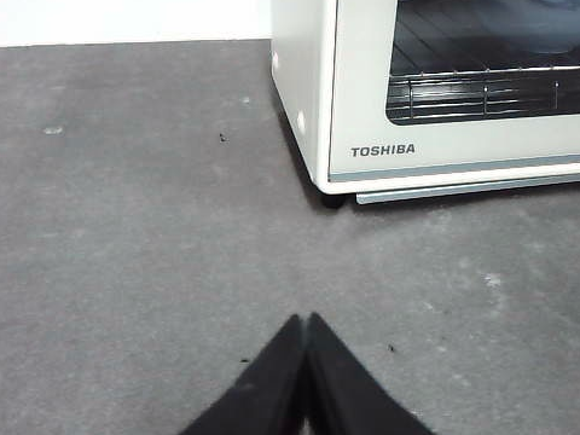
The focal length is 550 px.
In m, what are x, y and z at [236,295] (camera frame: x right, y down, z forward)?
(-0.030, 0.044, 0.313)

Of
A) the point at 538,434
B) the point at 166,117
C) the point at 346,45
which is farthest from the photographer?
the point at 166,117

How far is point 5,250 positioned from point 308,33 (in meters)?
0.228

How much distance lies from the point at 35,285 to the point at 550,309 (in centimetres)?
28.9

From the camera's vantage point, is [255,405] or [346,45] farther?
[346,45]

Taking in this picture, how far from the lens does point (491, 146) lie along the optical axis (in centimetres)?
35.3

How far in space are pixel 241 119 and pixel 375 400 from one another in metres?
0.443

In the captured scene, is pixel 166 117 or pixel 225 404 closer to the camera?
pixel 225 404

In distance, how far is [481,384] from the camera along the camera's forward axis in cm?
26.4

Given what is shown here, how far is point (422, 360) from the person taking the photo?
27.6 cm

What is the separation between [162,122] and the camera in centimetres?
49.7

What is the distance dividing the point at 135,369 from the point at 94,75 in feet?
1.354

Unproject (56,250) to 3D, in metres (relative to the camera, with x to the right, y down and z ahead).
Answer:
(-0.144, 0.020, 0.345)

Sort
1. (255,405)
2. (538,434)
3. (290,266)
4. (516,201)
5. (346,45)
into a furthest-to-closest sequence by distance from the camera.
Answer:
(516,201) > (290,266) > (346,45) > (538,434) > (255,405)

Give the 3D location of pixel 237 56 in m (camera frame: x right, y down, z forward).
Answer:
(-0.062, -0.192, 0.647)

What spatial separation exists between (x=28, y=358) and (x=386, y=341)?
0.178 m

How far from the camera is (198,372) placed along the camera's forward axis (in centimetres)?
26.9

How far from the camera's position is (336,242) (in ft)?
1.159

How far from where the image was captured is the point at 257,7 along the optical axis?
26.09 inches

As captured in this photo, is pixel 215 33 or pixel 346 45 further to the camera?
pixel 215 33

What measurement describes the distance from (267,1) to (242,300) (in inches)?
18.39

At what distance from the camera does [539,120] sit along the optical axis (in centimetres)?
34.8

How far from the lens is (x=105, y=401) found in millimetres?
256
